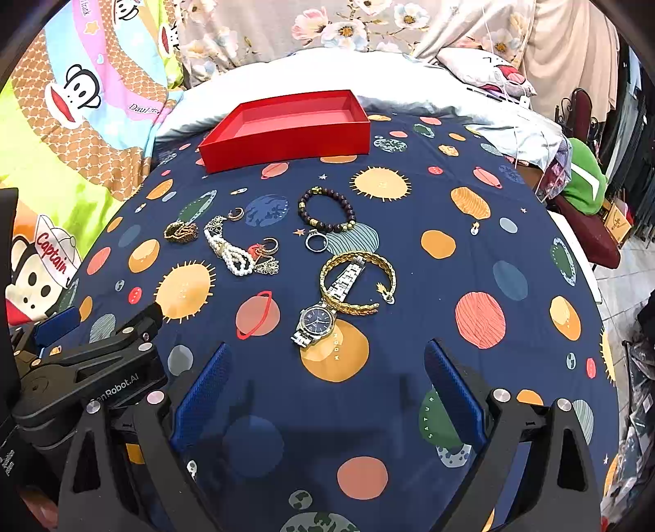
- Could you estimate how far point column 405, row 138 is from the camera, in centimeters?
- approx. 36 cm
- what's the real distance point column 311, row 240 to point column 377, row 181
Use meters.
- approx. 0.12 m
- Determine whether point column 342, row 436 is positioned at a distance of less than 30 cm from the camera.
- yes
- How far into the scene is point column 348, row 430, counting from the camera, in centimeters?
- approx. 13 cm
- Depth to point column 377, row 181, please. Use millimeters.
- approx. 279 mm
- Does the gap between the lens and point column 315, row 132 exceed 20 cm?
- yes
